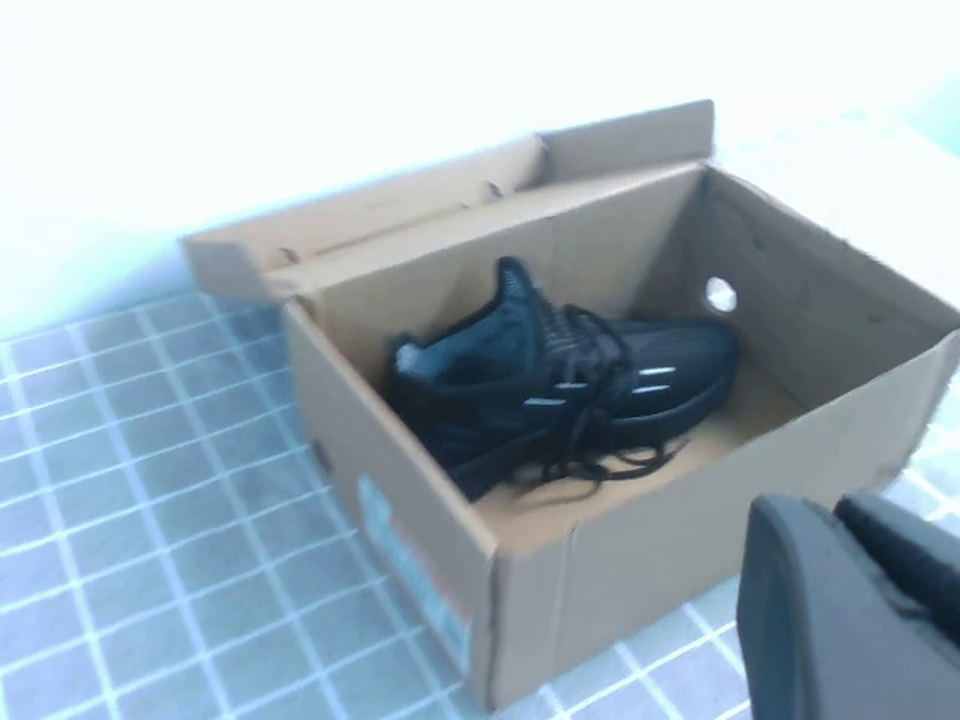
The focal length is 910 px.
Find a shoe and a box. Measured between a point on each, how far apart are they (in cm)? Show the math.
Shoe: pixel (558, 389), depth ≈ 52.6 cm
Box: pixel (618, 209), depth ≈ 59.4 cm
Difference in the image plane ≈ 12.5 cm
Depth difference = 59.4 − 52.6 = 6.8 cm
Distance = √(difference in the image plane² + depth difference²) = √(12.5² + 6.8²) = 14.2 cm
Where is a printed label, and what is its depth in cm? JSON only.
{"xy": [441, 608], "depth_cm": 45.3}
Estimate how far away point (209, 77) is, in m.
0.62
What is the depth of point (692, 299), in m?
0.67
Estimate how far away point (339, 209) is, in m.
0.69
